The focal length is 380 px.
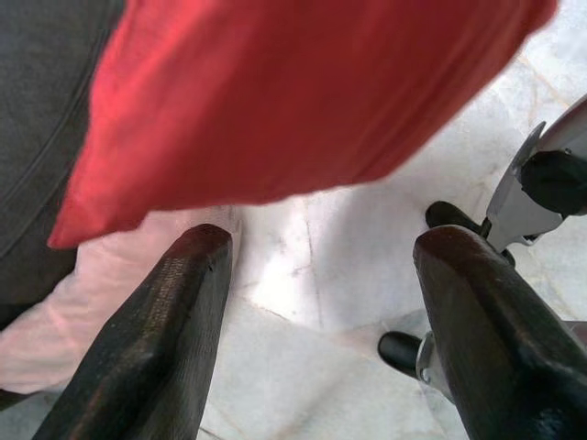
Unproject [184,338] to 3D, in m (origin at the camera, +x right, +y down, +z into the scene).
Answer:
(-0.019, 0.020, 0.062)

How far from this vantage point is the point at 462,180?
0.71 metres

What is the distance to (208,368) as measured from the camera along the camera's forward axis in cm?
8.0

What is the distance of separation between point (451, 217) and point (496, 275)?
24.95 inches

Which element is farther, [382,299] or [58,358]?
[382,299]

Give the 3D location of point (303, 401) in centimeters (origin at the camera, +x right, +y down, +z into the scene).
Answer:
(1.3, 34.1, 67.8)

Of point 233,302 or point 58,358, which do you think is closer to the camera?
point 58,358

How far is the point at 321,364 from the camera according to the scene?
2.241 ft

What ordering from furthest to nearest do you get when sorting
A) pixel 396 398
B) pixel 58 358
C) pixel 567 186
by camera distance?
1. pixel 396 398
2. pixel 58 358
3. pixel 567 186

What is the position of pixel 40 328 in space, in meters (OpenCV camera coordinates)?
(-0.352, 0.155, 0.506)

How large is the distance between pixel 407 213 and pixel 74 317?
0.58 metres

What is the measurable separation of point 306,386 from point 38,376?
425 millimetres

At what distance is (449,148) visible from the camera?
723 mm

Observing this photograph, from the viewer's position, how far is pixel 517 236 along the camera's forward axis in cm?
49.4

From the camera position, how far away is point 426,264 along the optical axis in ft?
0.31

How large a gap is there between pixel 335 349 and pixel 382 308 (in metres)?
0.12

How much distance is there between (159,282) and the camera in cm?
6.9

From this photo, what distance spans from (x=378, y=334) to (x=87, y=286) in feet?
1.60

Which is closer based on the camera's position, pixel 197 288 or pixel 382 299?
pixel 197 288

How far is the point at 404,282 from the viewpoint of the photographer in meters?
0.69

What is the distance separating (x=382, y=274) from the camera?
2.275 feet

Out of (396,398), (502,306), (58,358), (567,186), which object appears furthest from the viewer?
(396,398)

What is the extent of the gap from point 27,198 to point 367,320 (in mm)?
566
